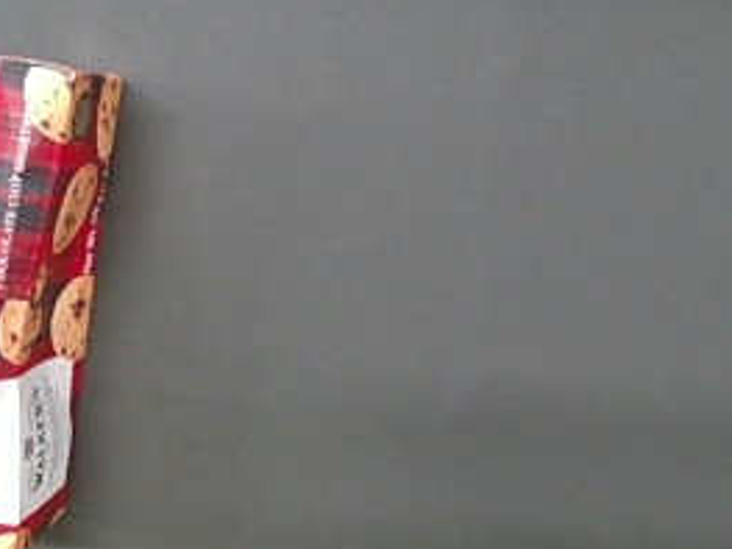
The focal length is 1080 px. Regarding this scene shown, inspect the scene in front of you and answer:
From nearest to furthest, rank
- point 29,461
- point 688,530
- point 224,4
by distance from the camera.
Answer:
point 29,461 < point 224,4 < point 688,530

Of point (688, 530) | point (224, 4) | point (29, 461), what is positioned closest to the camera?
point (29, 461)

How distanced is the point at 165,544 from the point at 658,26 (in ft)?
1.224

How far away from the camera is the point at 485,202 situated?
0.567m

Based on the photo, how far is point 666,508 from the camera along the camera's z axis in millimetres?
589

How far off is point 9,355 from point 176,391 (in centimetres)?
10.9

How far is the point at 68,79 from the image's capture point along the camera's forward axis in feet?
1.551

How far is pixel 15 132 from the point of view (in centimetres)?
46.3

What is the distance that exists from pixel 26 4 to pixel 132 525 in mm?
276

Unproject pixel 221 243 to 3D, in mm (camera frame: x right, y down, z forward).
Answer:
(-76, -15, 561)

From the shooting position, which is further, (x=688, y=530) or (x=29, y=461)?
(x=688, y=530)

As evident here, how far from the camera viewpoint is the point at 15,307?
481mm

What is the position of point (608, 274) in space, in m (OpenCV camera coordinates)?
(0.125, 0.001, 0.574)

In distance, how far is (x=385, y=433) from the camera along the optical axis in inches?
22.68

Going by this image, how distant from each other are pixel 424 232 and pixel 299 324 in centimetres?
8.1

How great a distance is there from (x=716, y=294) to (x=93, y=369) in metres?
0.331

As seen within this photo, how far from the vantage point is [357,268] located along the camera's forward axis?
0.567 metres

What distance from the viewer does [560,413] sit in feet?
1.902

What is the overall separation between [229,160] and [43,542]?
0.230 m

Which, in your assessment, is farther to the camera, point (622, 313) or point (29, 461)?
point (622, 313)

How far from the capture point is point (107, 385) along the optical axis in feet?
1.858

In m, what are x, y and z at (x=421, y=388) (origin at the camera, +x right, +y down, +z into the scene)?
(0.029, 0.061, 0.574)

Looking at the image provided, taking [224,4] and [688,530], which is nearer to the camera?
[224,4]
